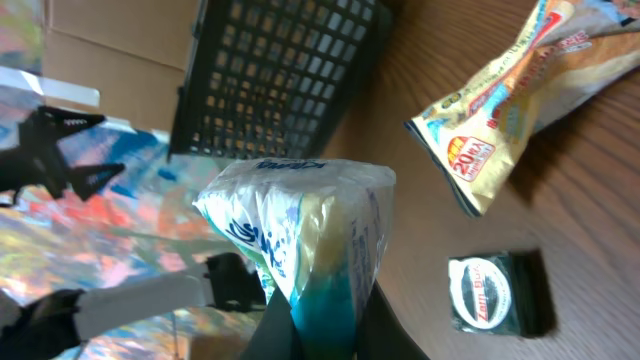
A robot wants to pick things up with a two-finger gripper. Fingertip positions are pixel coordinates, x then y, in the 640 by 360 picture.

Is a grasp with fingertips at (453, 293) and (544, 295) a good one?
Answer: Yes

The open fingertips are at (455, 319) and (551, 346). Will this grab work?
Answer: Yes

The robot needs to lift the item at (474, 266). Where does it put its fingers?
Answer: [[487, 246], [492, 344]]

